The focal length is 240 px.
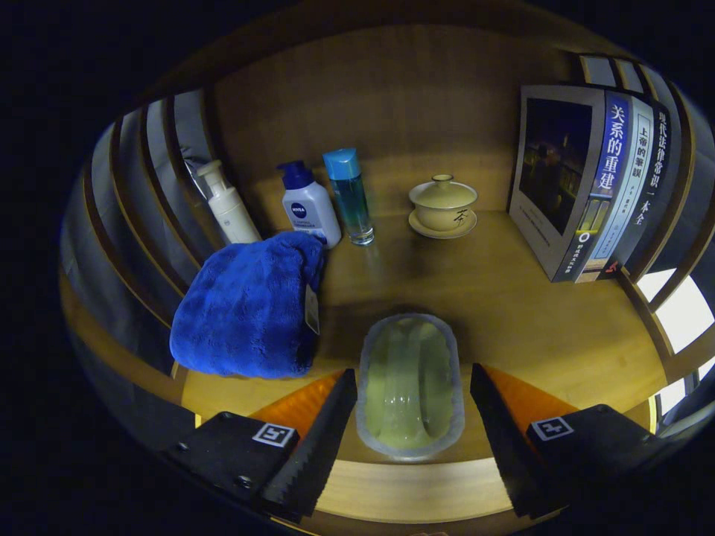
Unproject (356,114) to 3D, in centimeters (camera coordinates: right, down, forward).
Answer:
(-1.7, -23.8, 26.1)

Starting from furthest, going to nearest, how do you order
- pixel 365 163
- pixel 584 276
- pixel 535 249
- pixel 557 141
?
1. pixel 365 163
2. pixel 535 249
3. pixel 584 276
4. pixel 557 141

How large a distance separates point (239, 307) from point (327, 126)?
0.28m

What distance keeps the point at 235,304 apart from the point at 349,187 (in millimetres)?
192

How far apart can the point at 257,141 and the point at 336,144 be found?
0.14 metres

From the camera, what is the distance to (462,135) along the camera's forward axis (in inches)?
9.95

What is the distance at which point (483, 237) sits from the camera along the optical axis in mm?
271

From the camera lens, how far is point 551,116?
0.375ft

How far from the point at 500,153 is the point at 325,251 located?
0.29 m

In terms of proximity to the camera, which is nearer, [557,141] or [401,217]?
[557,141]

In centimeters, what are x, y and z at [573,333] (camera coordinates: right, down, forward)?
(18.0, 6.7, 13.4)

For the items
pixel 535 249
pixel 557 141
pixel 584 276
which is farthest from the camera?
pixel 535 249

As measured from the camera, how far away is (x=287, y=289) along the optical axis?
0.21 metres

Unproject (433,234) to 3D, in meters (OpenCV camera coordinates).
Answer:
(0.093, -0.048, 0.284)

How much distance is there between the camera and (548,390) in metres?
0.11

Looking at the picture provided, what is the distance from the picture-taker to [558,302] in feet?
0.54

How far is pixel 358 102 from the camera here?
0.808 ft

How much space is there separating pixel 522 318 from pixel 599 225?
125mm

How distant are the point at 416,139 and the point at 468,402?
13.64 inches

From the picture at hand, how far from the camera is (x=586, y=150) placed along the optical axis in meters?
0.09

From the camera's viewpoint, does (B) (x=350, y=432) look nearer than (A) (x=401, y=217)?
Yes

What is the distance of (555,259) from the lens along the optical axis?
17.6 cm

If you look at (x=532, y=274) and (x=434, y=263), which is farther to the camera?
(x=434, y=263)
